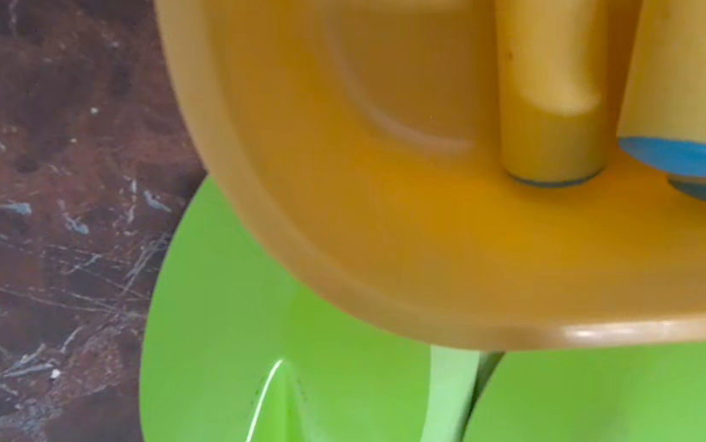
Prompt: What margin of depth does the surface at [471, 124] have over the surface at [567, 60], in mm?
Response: ~27 millimeters.

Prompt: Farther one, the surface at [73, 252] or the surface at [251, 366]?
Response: The surface at [73, 252].

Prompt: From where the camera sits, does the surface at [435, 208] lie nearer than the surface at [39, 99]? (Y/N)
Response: Y.

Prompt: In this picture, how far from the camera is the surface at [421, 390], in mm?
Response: ~147 millimeters.

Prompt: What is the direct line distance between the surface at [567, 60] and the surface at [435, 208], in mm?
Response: ~41 millimeters.

